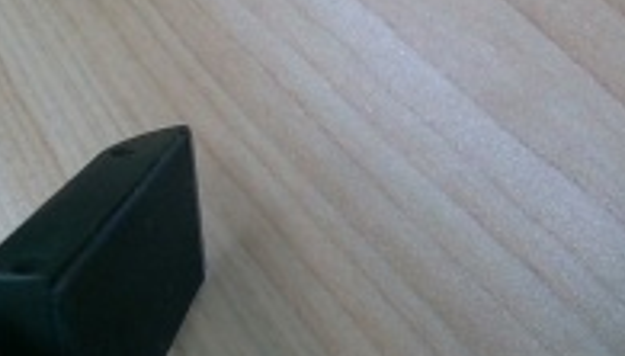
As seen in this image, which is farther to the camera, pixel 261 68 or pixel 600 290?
pixel 261 68

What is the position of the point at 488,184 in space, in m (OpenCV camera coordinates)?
(0.028, 0.001, 0.107)

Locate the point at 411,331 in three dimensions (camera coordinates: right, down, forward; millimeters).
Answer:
(14, 22, 100)

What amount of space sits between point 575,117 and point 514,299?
0.033m

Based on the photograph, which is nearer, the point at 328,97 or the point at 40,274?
the point at 40,274

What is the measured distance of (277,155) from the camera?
0.373 feet

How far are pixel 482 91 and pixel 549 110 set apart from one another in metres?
0.012

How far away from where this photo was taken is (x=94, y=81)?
123mm

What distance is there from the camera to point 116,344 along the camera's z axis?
68 millimetres

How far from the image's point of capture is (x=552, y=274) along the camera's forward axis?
10.1cm

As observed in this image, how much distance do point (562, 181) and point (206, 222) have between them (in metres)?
0.056

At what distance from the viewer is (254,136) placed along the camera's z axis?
4.55 inches

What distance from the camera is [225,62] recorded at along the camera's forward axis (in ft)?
0.400

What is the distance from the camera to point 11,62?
12.6 cm

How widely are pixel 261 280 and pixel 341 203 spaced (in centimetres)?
1.6

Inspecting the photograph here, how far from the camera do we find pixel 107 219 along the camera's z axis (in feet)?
0.218

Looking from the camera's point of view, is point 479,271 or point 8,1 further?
point 8,1

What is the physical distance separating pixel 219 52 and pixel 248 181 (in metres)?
0.025

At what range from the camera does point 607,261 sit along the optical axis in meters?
0.100

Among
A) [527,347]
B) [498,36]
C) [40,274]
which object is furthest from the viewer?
[498,36]

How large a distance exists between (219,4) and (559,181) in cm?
6.7

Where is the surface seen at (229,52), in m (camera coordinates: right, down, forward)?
(-0.014, -0.022, 0.123)

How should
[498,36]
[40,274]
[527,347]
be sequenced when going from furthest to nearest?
[498,36] > [527,347] > [40,274]
